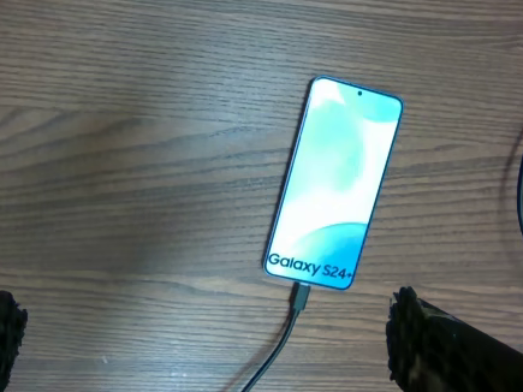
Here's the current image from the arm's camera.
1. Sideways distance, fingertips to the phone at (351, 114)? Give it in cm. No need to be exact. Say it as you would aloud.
right: eleven centimetres
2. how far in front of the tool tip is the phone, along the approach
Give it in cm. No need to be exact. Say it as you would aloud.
twenty-two centimetres
